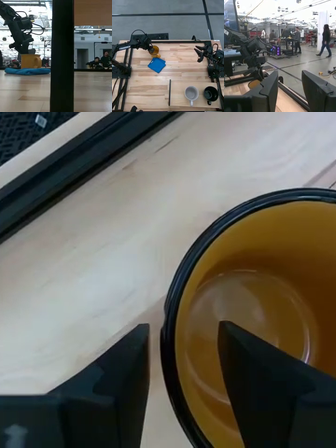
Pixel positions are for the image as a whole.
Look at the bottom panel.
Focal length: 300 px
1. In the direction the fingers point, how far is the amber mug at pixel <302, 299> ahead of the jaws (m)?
0.065
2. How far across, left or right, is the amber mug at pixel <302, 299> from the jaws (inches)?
3.0 to the right
